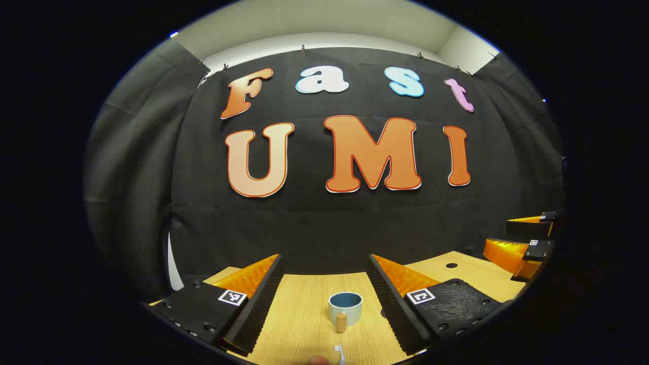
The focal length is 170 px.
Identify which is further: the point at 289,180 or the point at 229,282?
the point at 289,180

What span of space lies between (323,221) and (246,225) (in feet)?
1.018

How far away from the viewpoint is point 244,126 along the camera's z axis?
1.905 feet

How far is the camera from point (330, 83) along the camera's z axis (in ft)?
1.895

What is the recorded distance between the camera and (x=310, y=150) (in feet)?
1.887

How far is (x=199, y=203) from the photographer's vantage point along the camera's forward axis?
1.913ft

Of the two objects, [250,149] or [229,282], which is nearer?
[229,282]

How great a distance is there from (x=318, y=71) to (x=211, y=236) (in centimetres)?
100.0

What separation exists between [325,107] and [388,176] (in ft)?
1.281

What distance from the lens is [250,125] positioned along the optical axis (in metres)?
0.580

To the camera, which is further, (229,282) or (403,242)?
(403,242)

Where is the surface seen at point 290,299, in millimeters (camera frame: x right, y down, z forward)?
(-108, 419, 394)

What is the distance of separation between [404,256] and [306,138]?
0.678 meters

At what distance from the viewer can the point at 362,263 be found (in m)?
0.569

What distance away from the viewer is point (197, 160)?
592 millimetres

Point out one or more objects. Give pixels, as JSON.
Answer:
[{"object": "desktop", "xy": [304, 324]}, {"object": "cup", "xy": [345, 306]}]

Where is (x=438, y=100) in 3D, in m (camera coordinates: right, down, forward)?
(0.561, -0.471, 0.532)

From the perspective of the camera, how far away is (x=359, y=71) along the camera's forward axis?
58.0 centimetres
